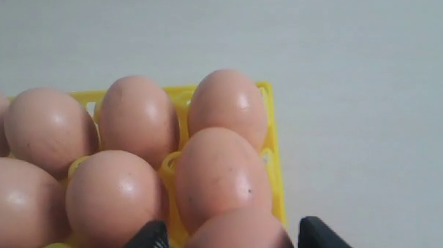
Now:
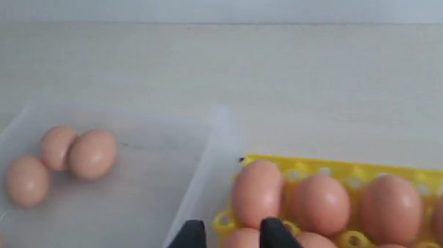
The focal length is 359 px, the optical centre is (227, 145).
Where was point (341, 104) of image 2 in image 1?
[140, 51]
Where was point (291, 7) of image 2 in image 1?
out of view
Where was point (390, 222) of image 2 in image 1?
[128, 134]
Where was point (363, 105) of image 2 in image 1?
[164, 49]
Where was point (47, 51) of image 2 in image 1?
out of view
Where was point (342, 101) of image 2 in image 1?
[142, 48]
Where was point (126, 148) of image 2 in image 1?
out of view
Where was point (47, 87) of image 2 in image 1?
out of view
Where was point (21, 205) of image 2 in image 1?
out of view
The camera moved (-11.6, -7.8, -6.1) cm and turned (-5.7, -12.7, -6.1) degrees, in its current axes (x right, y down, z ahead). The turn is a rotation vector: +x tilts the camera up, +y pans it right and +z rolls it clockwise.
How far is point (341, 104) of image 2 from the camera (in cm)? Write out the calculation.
Same point in image 1: (140, 51)
Lens distortion: small
With the camera's turn undone = (140, 51) rotated by (5.7, 12.7, 6.1) degrees = (232, 10)
Disparity in x = 232 - 341 = -109 px
Pixels from centre = 232 - 227 = 5 px
Depth = (focal length * move right - pixels from centre * move ahead) / disparity = (359 * (-11.6) - 5 * (-6.1)) / (-109) = (-4164.4 - (-30.5)) / (-109) = -4133.9 / (-109) = 37.9 cm
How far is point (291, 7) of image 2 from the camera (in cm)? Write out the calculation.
Same point in image 1: out of view, so can't triangulate
Depth ≈ 46.5 cm
